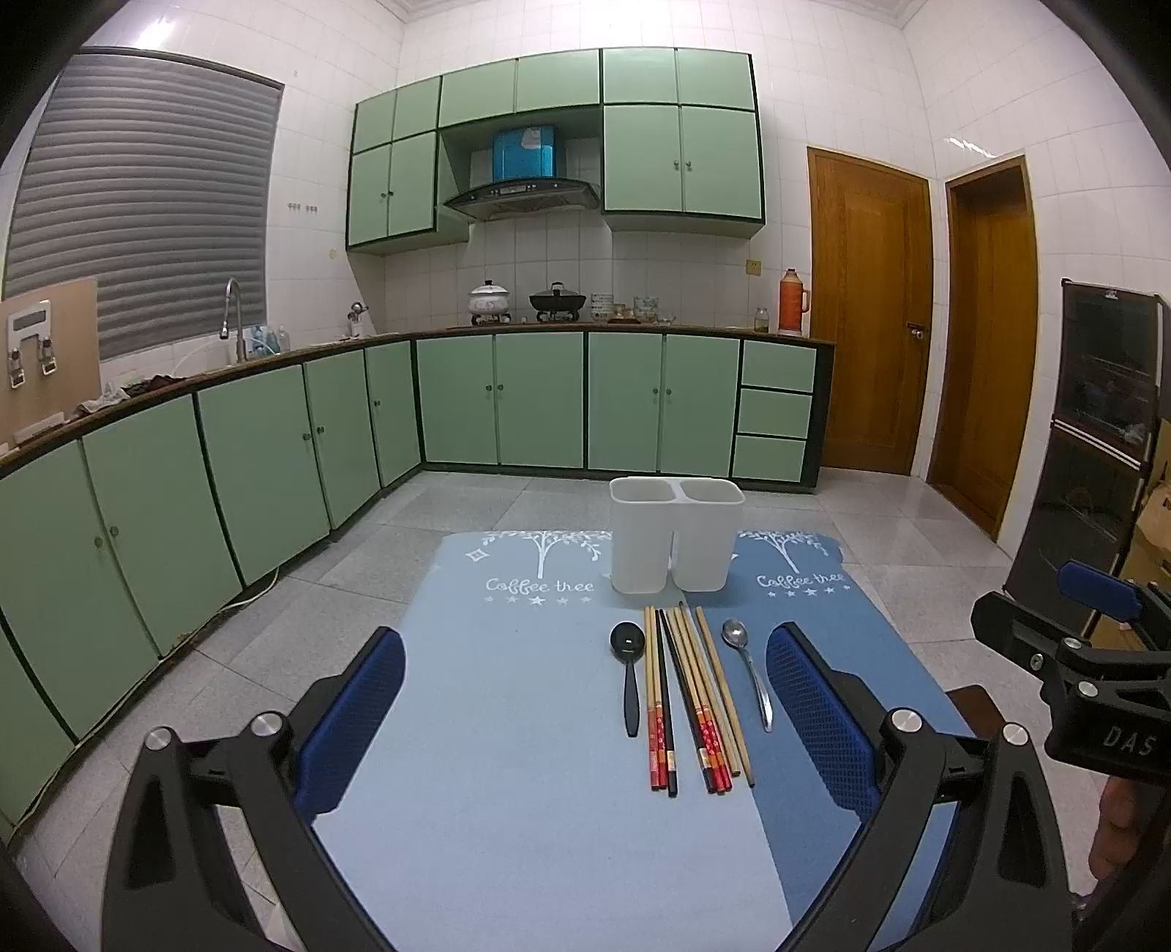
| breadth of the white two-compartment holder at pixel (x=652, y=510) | 5.6 inches |
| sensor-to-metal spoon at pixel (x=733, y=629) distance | 17.5 inches |
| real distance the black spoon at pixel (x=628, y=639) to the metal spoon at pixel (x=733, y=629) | 4.5 inches |
